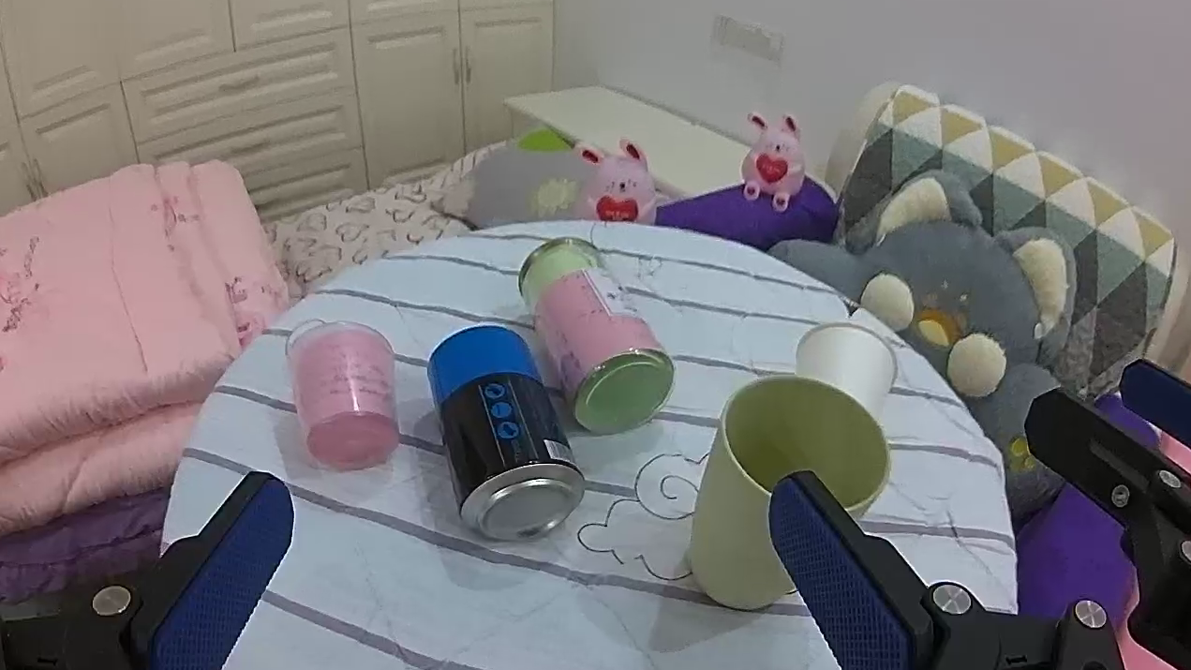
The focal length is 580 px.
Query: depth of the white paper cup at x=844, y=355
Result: About 31.4 cm
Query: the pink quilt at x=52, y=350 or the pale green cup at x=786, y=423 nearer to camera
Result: The pale green cup
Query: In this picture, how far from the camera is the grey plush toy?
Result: About 65.4 cm
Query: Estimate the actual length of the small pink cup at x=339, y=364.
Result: About 8.7 cm
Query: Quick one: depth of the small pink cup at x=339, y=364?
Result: About 31.9 cm
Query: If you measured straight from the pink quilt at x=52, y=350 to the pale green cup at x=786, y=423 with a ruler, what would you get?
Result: About 90.0 cm
